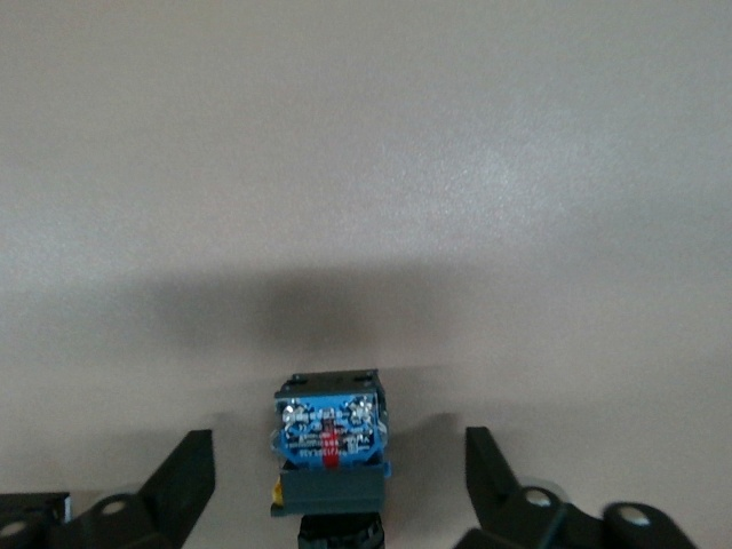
Compute the distance from the fingertips to the red button at x=331, y=451. Reply in plain English.

Close to 25 mm.

